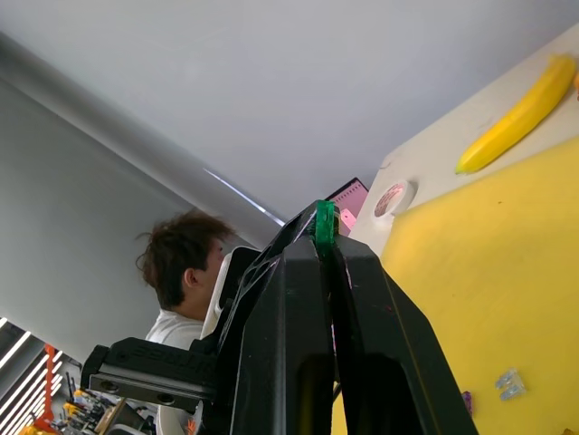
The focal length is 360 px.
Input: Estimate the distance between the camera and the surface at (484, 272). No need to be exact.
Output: 0.34 m
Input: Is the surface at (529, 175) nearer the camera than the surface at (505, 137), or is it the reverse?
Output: The surface at (529, 175)
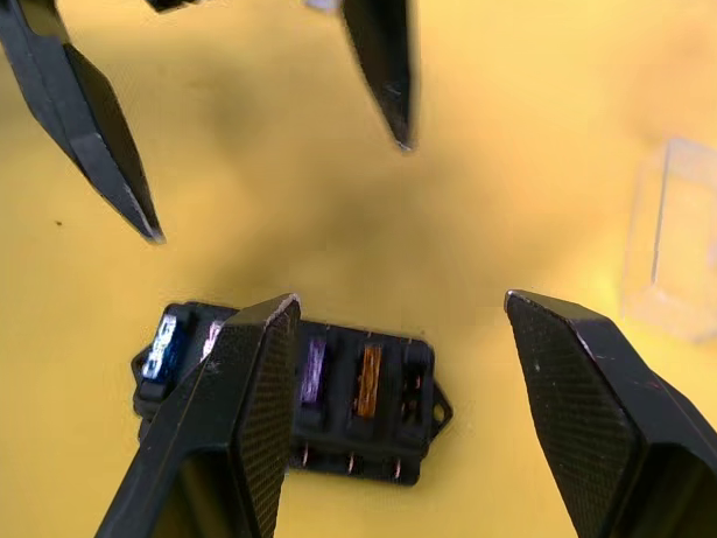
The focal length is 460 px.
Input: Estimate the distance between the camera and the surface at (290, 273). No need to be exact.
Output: 0.18 m
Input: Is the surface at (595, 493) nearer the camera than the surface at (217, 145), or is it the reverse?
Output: The surface at (595, 493)
